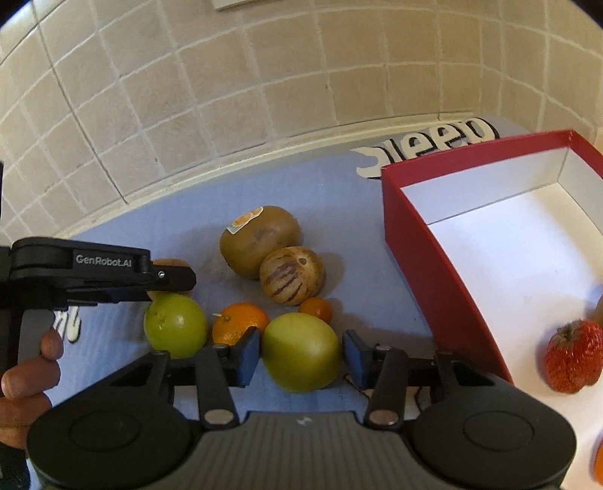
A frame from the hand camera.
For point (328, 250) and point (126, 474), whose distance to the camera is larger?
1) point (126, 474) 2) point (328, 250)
2)
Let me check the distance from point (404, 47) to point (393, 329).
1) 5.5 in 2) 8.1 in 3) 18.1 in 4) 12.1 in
4)
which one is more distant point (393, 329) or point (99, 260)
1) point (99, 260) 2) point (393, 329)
2)
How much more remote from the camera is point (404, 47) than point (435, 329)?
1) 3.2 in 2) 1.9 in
1)
